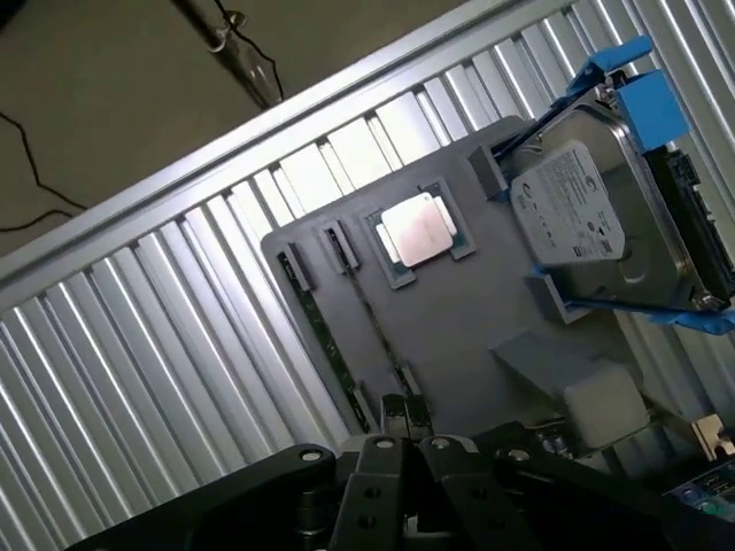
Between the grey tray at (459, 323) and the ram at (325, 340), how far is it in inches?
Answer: 3.8
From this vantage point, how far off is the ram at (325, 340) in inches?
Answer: 12.5
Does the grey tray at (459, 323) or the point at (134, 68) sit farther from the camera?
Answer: point at (134, 68)
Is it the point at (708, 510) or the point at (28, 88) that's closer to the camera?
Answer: point at (708, 510)
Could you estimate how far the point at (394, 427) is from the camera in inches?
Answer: 5.1
